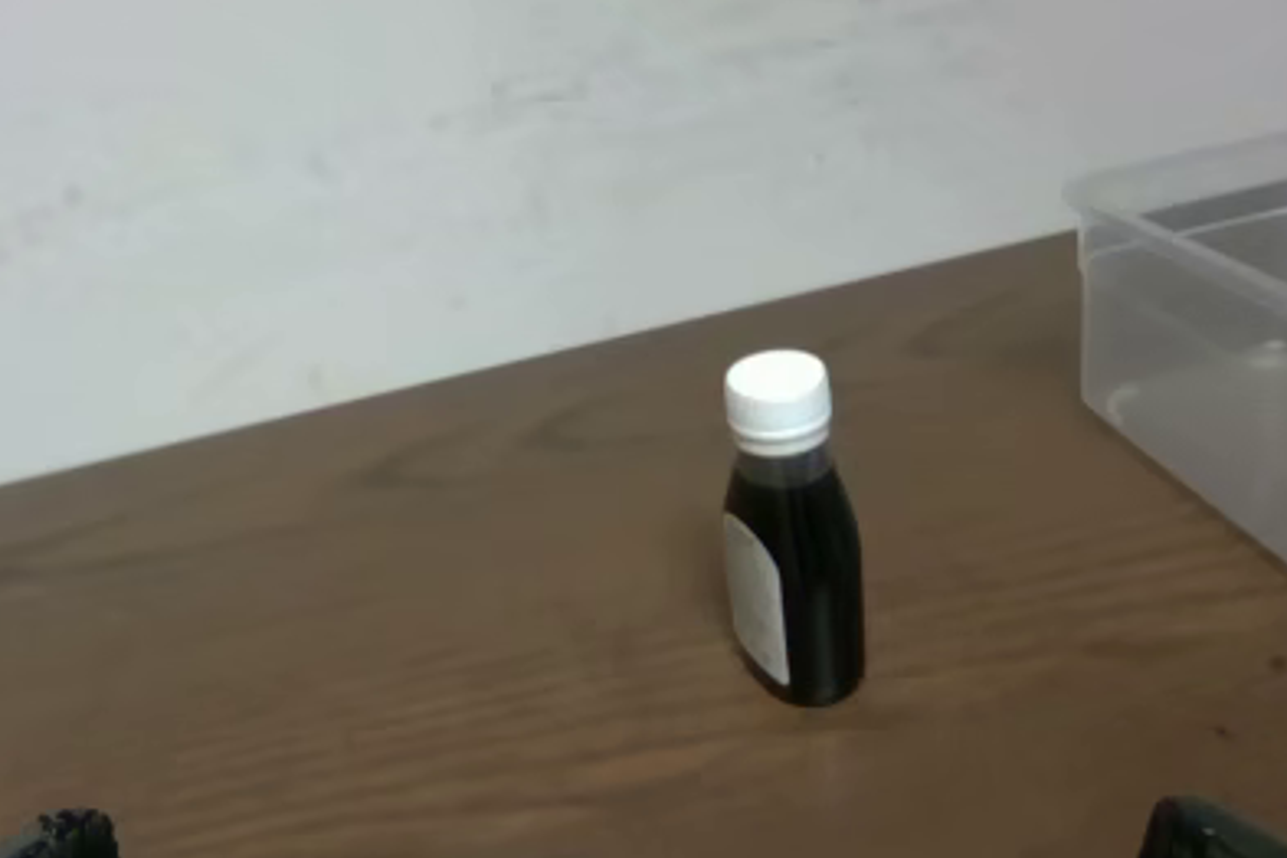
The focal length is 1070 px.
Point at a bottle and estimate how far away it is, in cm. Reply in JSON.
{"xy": [797, 584], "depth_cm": 31.9}
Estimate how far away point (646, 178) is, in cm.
58.5
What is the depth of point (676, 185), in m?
0.59
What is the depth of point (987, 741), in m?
0.32
